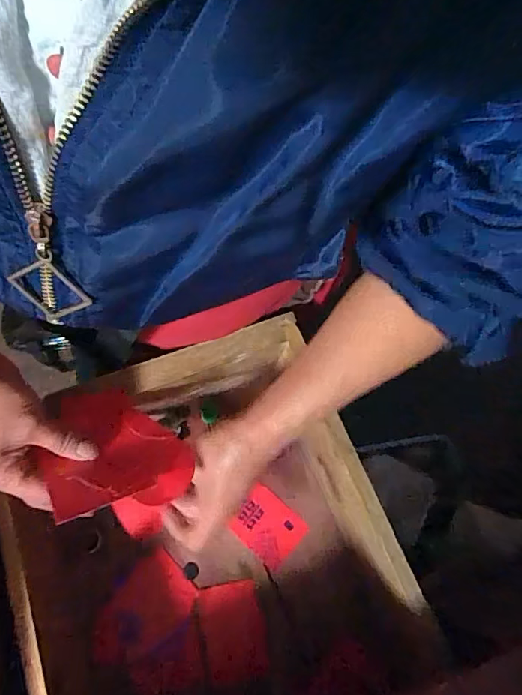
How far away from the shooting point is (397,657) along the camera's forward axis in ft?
1.433

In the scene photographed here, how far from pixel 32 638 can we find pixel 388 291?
13.82 inches

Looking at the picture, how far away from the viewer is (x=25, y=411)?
0.312 meters

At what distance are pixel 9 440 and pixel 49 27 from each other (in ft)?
0.853

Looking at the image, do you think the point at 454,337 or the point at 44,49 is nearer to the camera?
the point at 44,49

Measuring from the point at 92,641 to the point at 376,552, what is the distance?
26.9 centimetres

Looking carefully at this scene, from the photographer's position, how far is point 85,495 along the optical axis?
317 millimetres

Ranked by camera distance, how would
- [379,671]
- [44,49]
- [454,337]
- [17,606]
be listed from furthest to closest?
[379,671]
[17,606]
[454,337]
[44,49]

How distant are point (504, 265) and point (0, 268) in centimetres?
25.7

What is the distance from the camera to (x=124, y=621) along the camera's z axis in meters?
0.450

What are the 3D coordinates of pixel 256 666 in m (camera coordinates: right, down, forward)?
(-0.007, 0.286, 0.451)

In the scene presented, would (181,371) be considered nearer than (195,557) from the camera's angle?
Yes

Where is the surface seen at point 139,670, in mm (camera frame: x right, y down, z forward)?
(-111, 287, 436)

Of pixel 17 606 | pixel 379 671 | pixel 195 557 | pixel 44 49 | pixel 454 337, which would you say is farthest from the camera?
pixel 195 557

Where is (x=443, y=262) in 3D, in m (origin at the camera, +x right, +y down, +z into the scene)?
(0.101, -0.049, 0.279)

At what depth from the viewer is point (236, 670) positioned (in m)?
0.449

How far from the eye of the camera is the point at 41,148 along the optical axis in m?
0.159

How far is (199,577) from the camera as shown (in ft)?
1.573

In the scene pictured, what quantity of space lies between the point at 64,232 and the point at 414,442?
1057 millimetres

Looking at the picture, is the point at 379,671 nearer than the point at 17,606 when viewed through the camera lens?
No

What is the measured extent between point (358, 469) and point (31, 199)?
335 millimetres

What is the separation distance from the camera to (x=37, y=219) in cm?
17.4

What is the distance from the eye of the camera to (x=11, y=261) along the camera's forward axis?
20.3 cm
